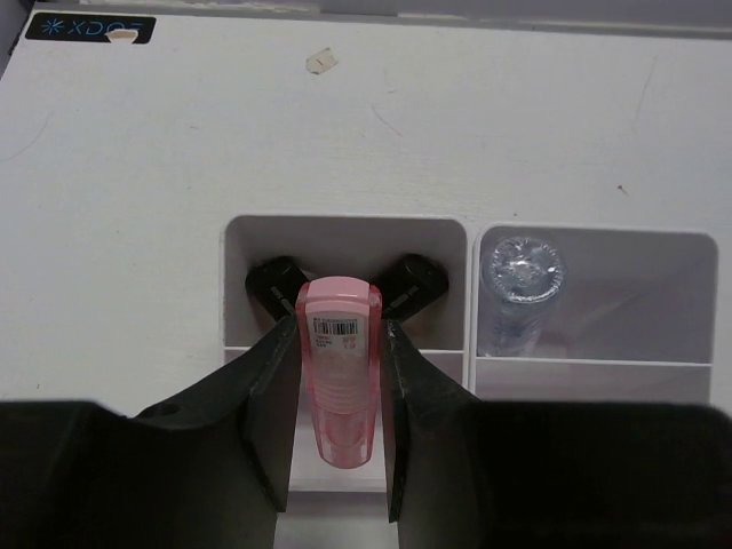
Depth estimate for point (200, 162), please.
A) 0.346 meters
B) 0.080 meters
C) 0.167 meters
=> A
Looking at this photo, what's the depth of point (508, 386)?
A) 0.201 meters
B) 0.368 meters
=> A
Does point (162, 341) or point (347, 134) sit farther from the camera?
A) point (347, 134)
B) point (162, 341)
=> A
